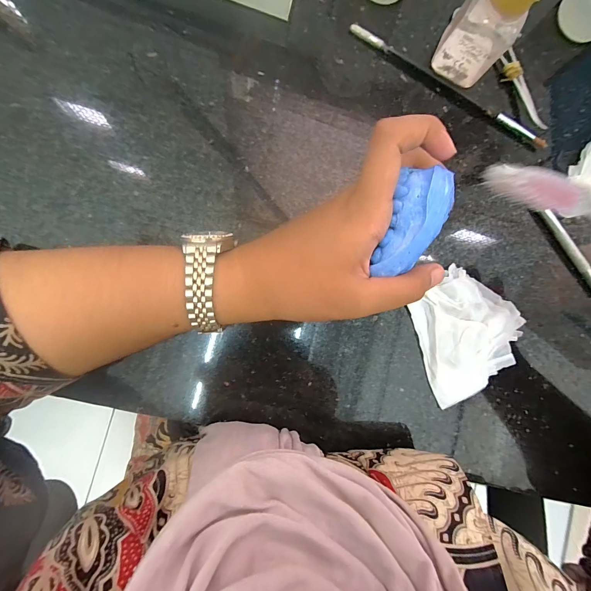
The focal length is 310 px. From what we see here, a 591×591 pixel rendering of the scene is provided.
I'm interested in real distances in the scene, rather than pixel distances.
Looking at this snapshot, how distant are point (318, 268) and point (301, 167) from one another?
118 millimetres

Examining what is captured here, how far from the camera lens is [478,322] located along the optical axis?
24.6 centimetres

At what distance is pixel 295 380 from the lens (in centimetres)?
23.2

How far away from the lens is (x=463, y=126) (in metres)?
0.26

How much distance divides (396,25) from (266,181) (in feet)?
0.58

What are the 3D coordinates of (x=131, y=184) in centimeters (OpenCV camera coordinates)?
(-11.8, -8.0, 22.2)

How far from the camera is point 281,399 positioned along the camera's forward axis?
0.754 feet

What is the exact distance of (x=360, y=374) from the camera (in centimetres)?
23.8

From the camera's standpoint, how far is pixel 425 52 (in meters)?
0.26

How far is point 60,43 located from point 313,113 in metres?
0.18

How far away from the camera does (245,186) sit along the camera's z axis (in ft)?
0.76

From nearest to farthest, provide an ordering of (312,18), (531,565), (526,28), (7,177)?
(531,565) → (7,177) → (312,18) → (526,28)

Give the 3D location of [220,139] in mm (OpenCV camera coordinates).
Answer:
(-56, -118, 232)

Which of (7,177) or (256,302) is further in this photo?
(7,177)

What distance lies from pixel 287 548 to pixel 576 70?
495 millimetres

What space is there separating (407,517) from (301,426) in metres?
0.09

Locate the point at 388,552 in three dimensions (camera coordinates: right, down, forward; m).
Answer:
(0.046, 0.125, 0.150)

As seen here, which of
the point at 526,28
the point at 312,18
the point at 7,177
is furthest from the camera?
the point at 526,28

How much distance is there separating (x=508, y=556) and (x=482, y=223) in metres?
0.23

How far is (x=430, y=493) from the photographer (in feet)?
0.59

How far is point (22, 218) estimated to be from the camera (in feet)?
0.69

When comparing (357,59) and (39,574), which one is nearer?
(39,574)

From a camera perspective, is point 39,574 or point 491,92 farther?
point 491,92
